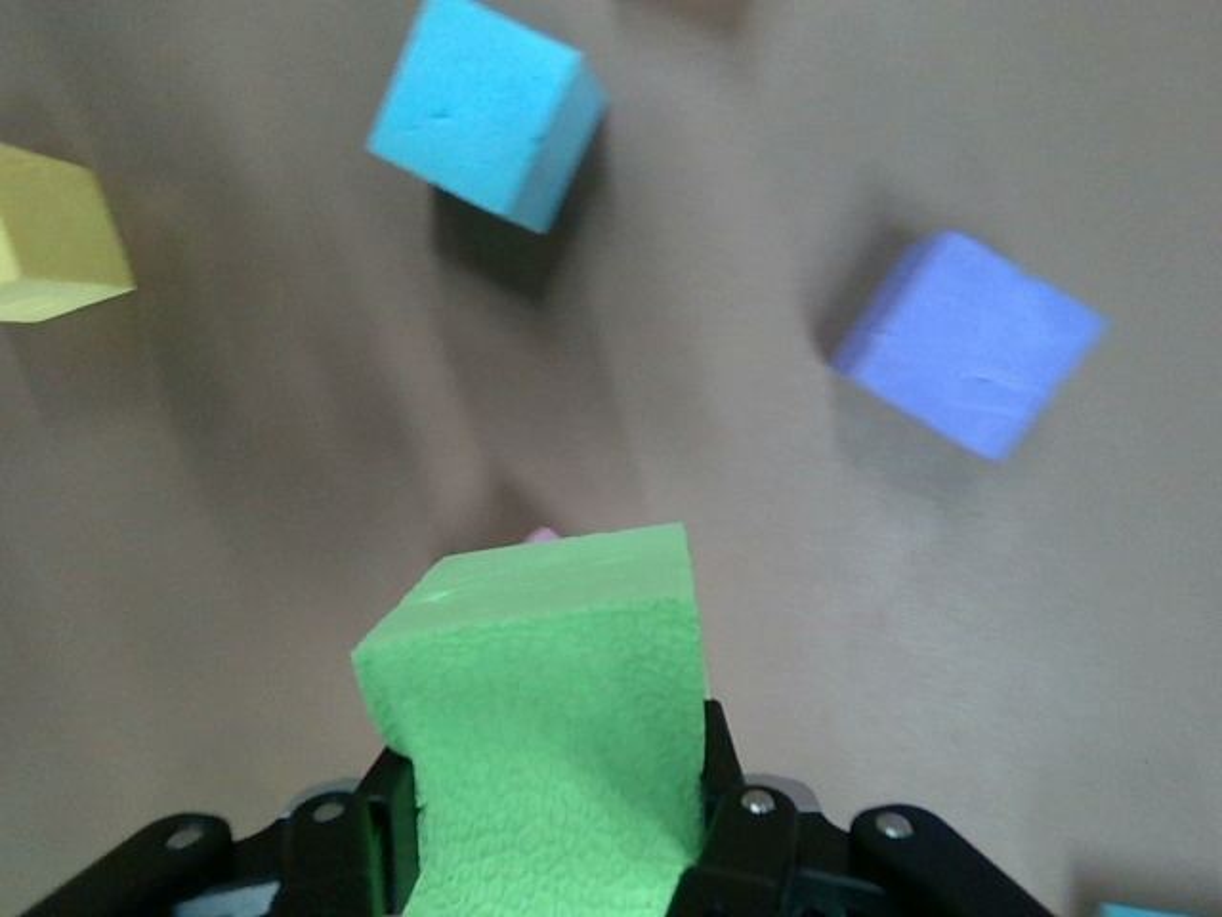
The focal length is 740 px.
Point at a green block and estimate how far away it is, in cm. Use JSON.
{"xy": [537, 673], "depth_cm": 12.9}
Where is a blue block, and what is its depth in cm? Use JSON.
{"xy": [493, 106], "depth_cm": 26.0}
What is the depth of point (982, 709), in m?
0.328
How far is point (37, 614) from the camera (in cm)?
39.8
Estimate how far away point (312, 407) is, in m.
0.353
